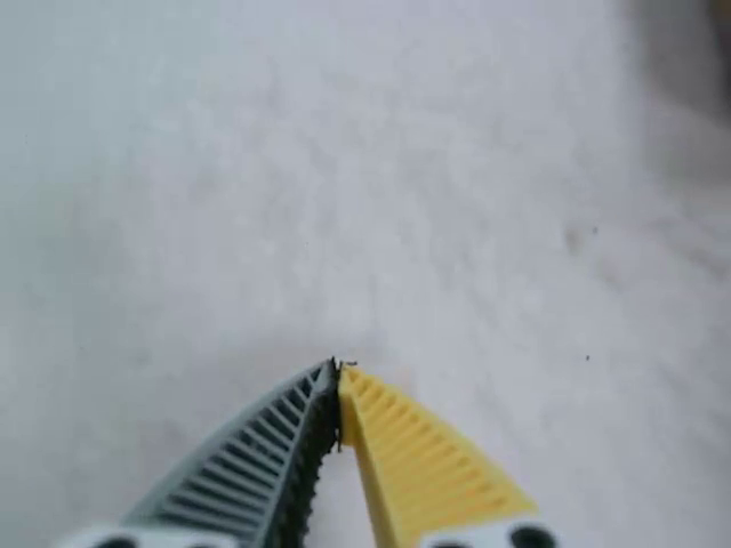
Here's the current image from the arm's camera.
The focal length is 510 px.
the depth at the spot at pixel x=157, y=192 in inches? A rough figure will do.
Approx. 7 inches
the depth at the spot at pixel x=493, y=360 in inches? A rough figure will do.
Approx. 6 inches
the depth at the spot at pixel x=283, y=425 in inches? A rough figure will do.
Approx. 4 inches
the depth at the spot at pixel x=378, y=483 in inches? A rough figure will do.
Approx. 4 inches
